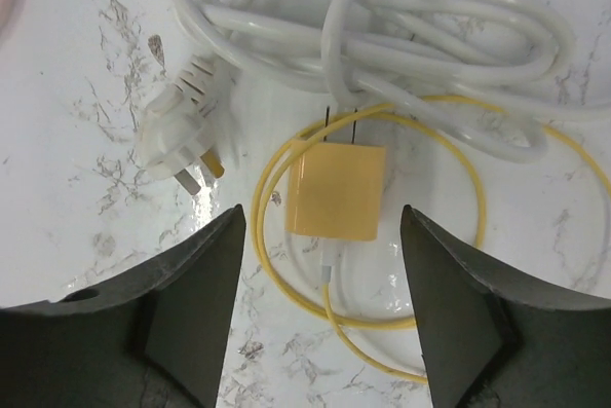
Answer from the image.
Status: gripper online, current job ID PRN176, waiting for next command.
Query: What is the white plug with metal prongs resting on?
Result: It is resting on a white surface with grey marbled markings.
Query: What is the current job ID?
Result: The current job ID is PRN176.
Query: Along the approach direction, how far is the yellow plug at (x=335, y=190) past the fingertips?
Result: 22 mm
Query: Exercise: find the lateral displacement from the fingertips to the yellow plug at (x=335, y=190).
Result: 6 mm to the right
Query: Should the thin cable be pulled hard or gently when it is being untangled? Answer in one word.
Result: Gently
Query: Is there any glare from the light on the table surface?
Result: Yes, there is a bright patch of glare on the tabletop near the white plug.
